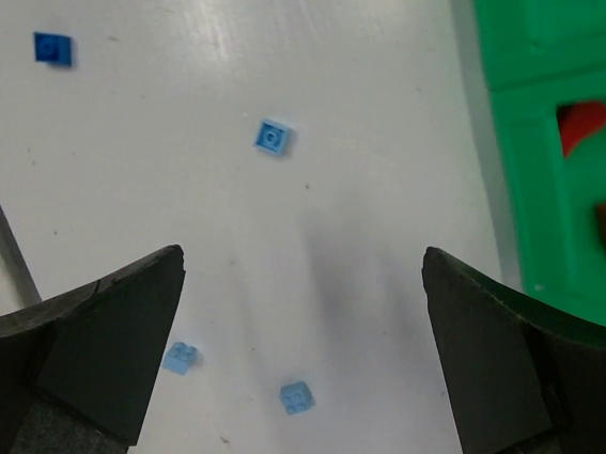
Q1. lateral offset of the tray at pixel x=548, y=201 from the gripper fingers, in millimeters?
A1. right 114mm

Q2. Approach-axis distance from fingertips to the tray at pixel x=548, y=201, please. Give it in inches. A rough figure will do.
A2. 2in

